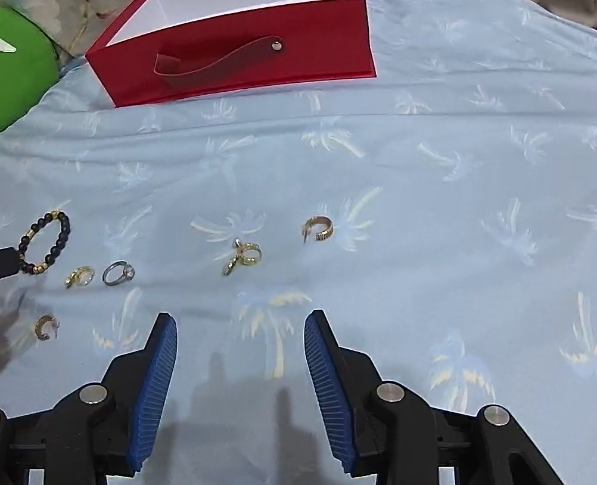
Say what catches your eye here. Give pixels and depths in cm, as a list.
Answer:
- blue sheet (447, 220): 22.0 cm

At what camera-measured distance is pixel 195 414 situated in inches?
6.24

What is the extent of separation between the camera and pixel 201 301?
0.663ft

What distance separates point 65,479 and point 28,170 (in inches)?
16.84

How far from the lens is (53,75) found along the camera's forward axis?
0.540m

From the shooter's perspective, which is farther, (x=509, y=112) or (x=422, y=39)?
(x=422, y=39)

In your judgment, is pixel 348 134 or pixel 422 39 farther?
pixel 422 39

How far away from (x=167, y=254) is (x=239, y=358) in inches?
3.64

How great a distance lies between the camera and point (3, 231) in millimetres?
279

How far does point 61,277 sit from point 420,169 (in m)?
0.271

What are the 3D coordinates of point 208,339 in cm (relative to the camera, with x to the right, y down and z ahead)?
(-4.6, 5.1, 18.6)

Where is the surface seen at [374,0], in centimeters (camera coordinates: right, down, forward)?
(12.6, -35.3, 45.6)

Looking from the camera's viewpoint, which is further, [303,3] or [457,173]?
[303,3]

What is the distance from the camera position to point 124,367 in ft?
0.284

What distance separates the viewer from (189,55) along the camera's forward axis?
0.347m

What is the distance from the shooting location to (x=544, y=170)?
0.238 m

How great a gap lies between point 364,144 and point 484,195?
3.92 inches

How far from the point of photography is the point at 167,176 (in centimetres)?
28.6
